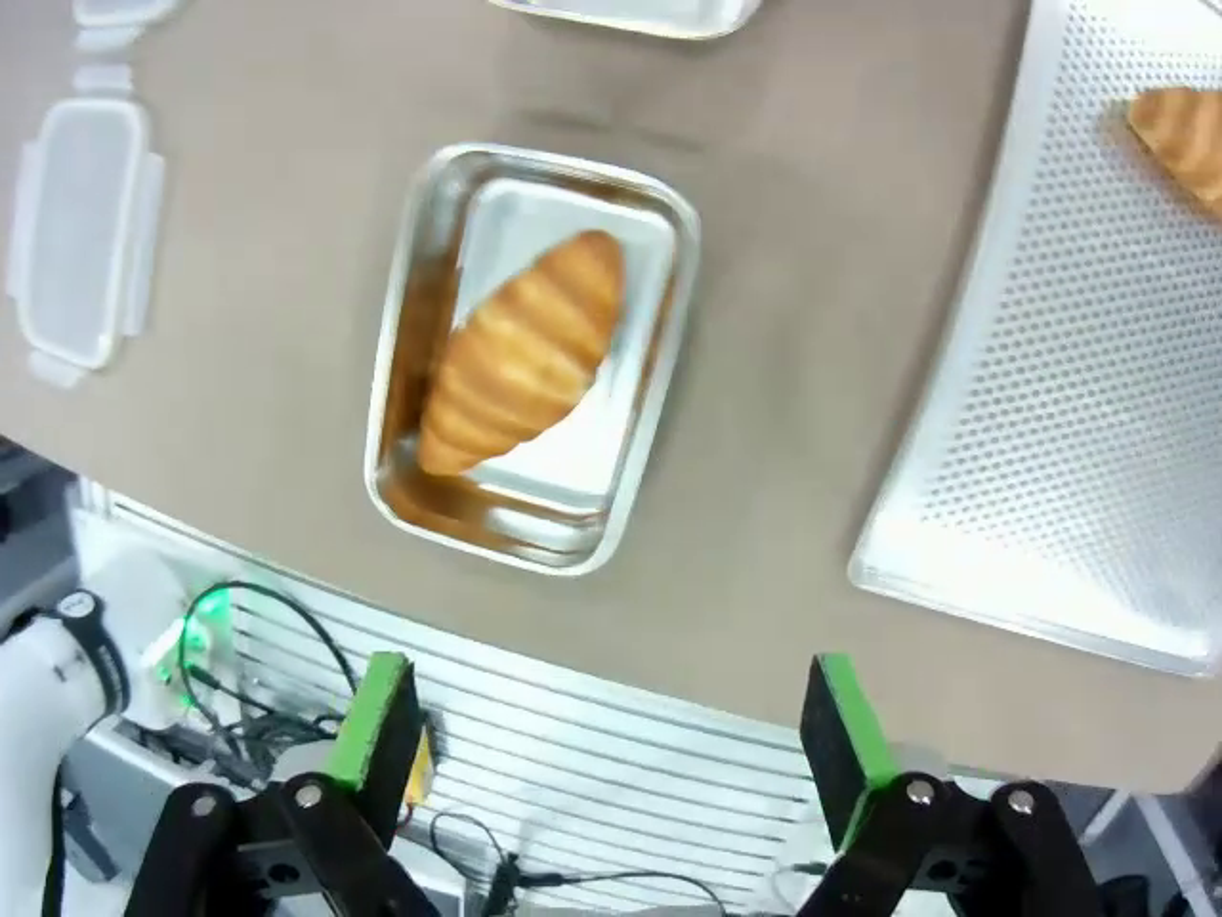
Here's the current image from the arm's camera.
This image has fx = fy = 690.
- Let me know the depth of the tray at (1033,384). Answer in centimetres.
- 31.7 centimetres.
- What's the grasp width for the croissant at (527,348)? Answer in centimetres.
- Looks like 6.5 centimetres.
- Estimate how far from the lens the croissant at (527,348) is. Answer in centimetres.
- Somewhere near 30.5 centimetres.
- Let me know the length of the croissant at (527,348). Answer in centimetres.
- Estimated 14.4 centimetres.
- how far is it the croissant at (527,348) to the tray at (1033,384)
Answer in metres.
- Around 0.260 metres.
